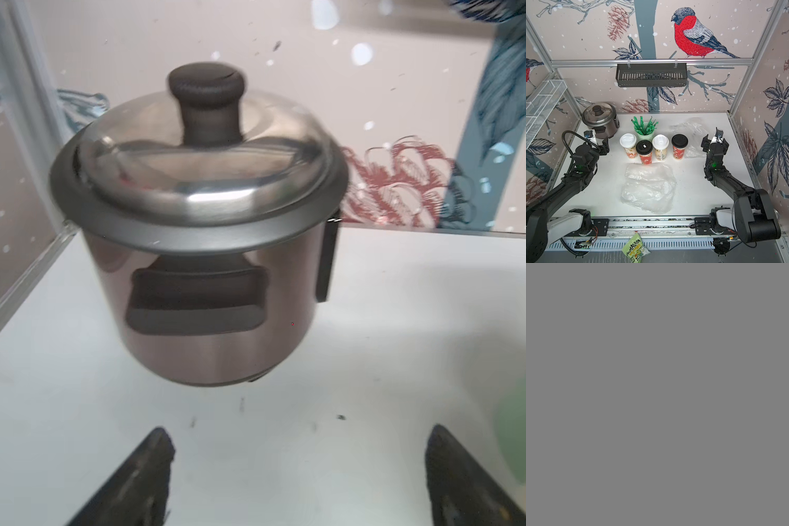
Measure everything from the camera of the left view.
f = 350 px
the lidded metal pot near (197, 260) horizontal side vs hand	left
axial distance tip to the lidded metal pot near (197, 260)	0.111 m
